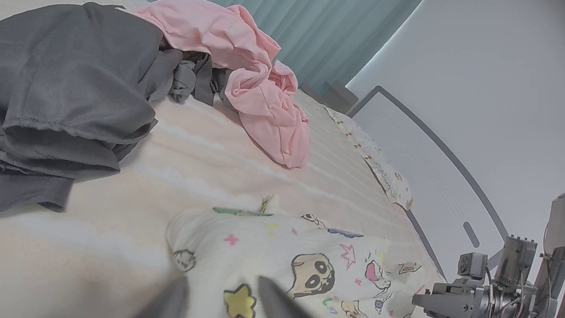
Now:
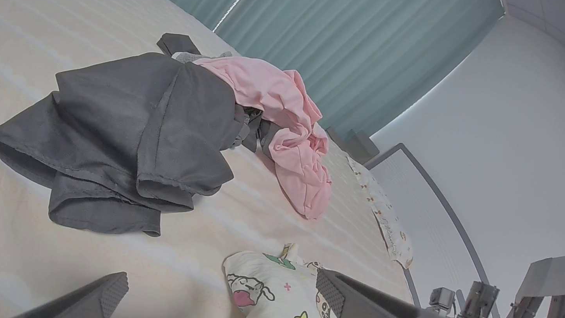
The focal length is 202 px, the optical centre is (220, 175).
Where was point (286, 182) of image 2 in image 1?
[254, 130]
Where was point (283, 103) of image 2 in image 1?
[231, 41]
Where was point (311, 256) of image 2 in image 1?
[300, 209]
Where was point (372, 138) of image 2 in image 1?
[348, 86]
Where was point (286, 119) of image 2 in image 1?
[241, 61]
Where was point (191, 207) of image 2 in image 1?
[115, 168]
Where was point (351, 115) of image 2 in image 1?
[322, 66]
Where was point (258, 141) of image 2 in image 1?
[216, 95]
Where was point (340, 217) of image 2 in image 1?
[329, 165]
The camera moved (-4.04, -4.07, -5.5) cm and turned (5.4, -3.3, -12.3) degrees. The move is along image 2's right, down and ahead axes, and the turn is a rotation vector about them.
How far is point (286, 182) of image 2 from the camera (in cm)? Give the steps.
Match in image 1: (254, 130)
Lens distortion: small
With the camera's turn undone = (254, 130) rotated by (-5.4, 3.3, 12.3) degrees = (272, 158)
Parallax in y = 158 - 182 = -24 px
Pixels from centre = 158 - 175 = -17 px
Depth = (focal length · move down - pixels from centre · move ahead) / parallax = (202 · (-4.07) - (-17) · (-5.5)) / (-24) = (-822.14 - 93.5) / (-24) = -915.64 / (-24) = 38.2 cm
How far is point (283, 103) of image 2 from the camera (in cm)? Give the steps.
Match in image 1: (231, 41)
Lens distortion: too large to triangulate
Depth by eye ≈ 35.1 cm
